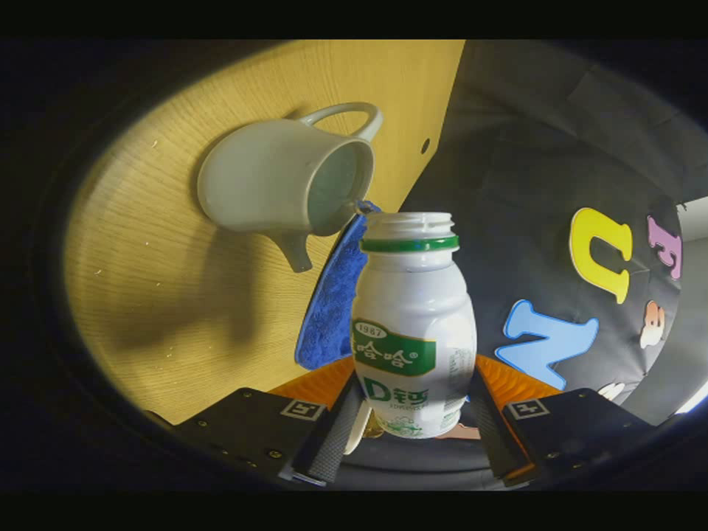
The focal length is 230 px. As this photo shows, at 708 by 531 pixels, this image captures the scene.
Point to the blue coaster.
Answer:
[331, 302]

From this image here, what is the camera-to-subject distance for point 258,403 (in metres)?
0.070

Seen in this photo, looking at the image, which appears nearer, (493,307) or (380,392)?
(380,392)

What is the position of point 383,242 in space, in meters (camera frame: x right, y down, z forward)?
(0.011, -0.010, 0.083)

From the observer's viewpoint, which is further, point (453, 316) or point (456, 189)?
point (456, 189)

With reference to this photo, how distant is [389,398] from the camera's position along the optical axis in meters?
0.092

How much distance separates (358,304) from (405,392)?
0.054 metres

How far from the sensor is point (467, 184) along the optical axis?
50.4 cm

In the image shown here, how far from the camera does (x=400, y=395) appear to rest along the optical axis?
8.9cm

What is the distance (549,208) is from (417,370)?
2.135ft

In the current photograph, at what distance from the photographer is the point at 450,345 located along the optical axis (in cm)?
7.9

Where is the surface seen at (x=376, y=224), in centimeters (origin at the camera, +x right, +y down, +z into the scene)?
(0.8, -1.8, 8.5)

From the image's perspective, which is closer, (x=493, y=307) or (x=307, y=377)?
(x=307, y=377)

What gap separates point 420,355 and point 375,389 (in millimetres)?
39

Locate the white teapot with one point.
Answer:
(289,180)

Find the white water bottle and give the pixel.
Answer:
(411,324)

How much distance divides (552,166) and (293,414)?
0.781 m

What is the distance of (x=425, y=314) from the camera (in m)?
0.080

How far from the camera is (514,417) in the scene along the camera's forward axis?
0.045m

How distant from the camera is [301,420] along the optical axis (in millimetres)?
62
